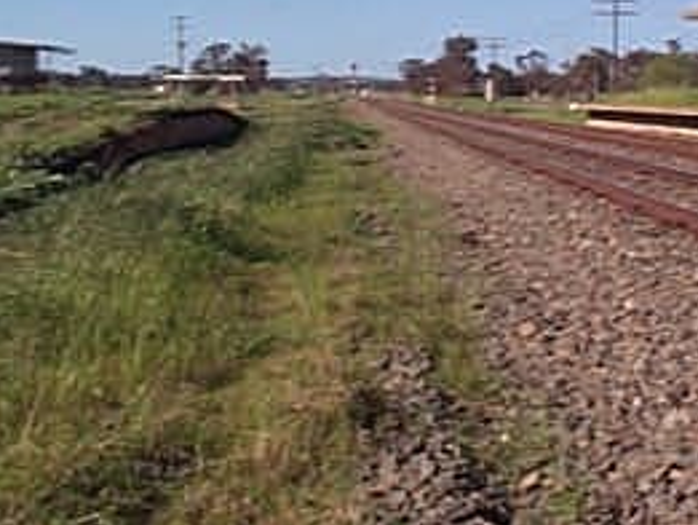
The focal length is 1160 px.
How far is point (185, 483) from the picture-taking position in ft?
15.0

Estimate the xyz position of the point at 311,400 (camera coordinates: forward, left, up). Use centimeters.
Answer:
(541, 16, -62)

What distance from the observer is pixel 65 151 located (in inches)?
883

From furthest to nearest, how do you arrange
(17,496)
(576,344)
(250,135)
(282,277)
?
(250,135)
(282,277)
(576,344)
(17,496)

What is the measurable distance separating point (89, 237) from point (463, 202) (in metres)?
6.50

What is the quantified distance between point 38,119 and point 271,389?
32022 mm

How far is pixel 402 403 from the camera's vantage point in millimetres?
5497

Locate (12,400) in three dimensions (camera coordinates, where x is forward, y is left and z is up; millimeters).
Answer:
(5391, 1472, -593)

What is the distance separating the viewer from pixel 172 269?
8403 mm

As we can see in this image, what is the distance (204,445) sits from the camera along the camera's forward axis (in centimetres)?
500

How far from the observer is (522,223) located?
1270cm

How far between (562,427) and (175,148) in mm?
27666

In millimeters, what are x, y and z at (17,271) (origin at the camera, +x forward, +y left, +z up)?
(8431, 2295, -46)

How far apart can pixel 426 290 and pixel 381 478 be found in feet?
13.9

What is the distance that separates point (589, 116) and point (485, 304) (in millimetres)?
47342

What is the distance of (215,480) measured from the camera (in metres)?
4.53

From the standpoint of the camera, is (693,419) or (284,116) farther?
(284,116)

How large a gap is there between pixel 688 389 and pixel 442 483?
1730mm

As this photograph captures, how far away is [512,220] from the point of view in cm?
1301

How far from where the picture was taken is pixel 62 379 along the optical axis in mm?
5690

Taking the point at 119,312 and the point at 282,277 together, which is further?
the point at 282,277

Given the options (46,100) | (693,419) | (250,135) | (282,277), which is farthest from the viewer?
(46,100)

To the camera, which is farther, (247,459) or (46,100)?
(46,100)
